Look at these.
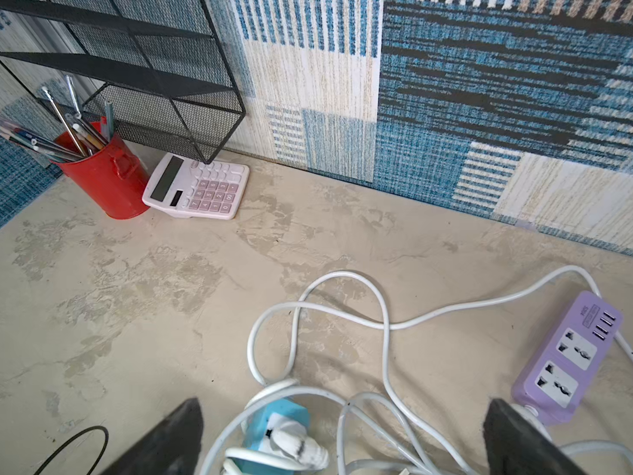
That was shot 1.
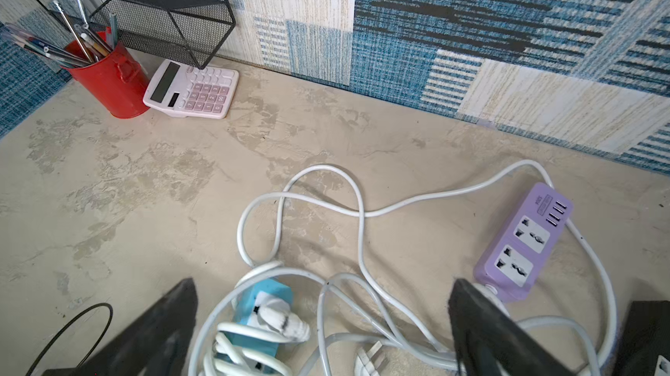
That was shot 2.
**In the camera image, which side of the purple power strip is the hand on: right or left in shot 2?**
left

